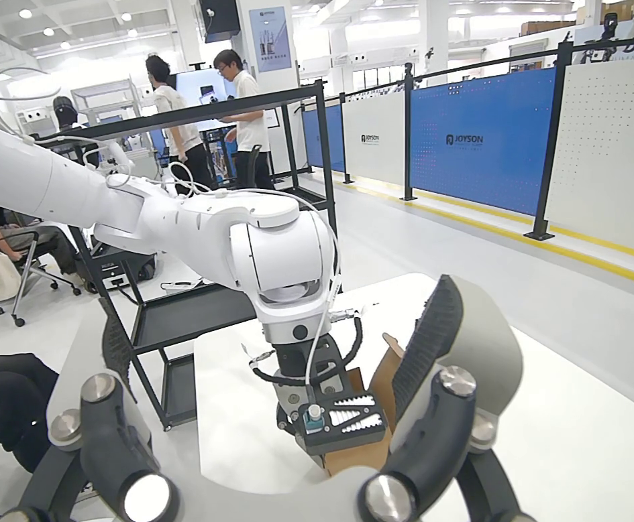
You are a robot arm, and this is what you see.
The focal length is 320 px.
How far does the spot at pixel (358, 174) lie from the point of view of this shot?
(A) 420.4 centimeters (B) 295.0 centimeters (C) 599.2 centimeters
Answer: B
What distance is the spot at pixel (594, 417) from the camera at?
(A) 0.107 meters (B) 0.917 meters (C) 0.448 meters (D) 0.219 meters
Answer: C
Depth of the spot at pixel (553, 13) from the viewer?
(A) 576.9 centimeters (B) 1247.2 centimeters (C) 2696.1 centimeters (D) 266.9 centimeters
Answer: A
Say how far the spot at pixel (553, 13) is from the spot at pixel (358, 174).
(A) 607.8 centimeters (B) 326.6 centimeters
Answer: A
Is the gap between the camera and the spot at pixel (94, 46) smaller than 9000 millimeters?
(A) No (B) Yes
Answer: B
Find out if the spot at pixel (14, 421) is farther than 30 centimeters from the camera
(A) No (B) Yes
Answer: B
